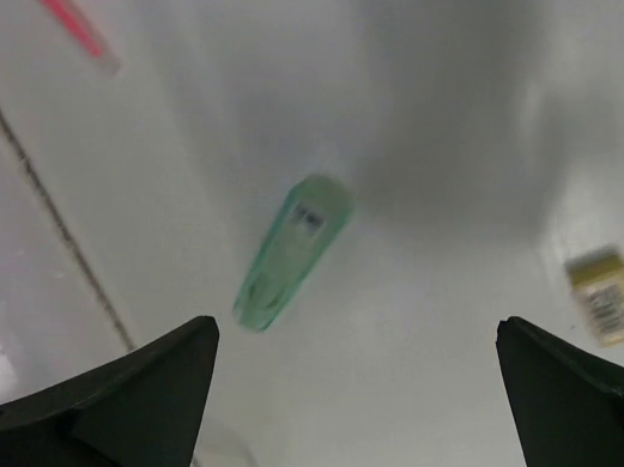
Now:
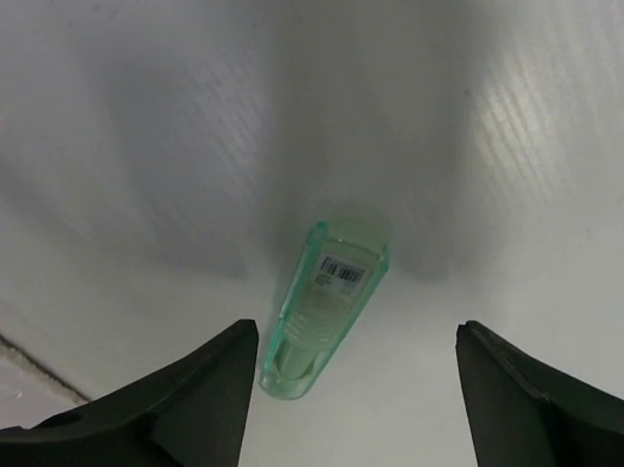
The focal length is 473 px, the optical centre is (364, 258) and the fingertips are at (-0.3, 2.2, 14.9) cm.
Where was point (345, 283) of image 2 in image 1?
[309, 226]
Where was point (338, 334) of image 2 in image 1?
[299, 273]
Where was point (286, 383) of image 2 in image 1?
[256, 312]
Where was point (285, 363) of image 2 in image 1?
[257, 292]
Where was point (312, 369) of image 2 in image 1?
[276, 303]
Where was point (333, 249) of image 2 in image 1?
[307, 199]
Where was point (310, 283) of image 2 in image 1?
[285, 223]
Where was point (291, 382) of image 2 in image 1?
[260, 312]
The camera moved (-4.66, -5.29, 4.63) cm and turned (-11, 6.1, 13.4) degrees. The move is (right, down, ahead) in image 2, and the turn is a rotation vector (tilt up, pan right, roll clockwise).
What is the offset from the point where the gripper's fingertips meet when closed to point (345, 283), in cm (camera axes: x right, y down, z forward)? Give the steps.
Same point in image 1: (309, 226)
Lens distortion: small
Without the rotation = (309, 226) rotated by (11, -6.1, -13.4) degrees = (238, 152)
Parallax in y = 152 − 283 = -131 px
Pixels from centre = 152 − 258 = -106 px
Depth = (focal length × move down − pixels from centre × move ahead) / parallax = (473 × (-5.29) − (-106) × 4.63) / (-131) = (-2502.17 − (-490.78)) / (-131) = -2011.39 / (-131) = 15.4 cm
Right of the camera = (x − centre x) × depth / focal length = (345 − 364) × 15.4 / 473 = -0.6 cm
Down from the camera = (y − centre y) × depth / focal length = (283 − 258) × 15.4 / 473 = 0.8 cm
From the fingertips = (right, down, depth) − fingertips = (-0.6, 0.8, 15.4) − (-0.3, 2.2, 14.9) = (-0.3, -1.4, 0.5) cm
Between the fingers? maybe
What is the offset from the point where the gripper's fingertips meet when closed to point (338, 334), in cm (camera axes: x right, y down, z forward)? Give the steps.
Same point in image 1: (299, 273)
Lens distortion: small
Without the rotation = (299, 273) rotated by (11, -6.1, -13.4) degrees = (241, 203)
Parallax in y = 203 − 334 = -131 px
Pixels from centre = 203 − 258 = -55 px
Depth = (focal length × move down − pixels from centre × move ahead) / parallax = (473 × (-5.29) − (-55) × 4.63) / (-131) = (-2502.17 − (-254.65)) / (-131) = -2247.52 / (-131) = 17.2 cm
Right of the camera = (x − centre x) × depth / focal length = (338 − 364) × 17.2 / 473 = -0.9 cm
Down from the camera = (y − centre y) × depth / focal length = (334 − 258) × 17.2 / 473 = 2.8 cm
From the fingertips = (right, down, depth) − fingertips = (-0.9, 2.8, 17.2) − (-0.3, 2.2, 14.9) = (-0.6, 0.6, 2.3) cm
Between the fingers? no
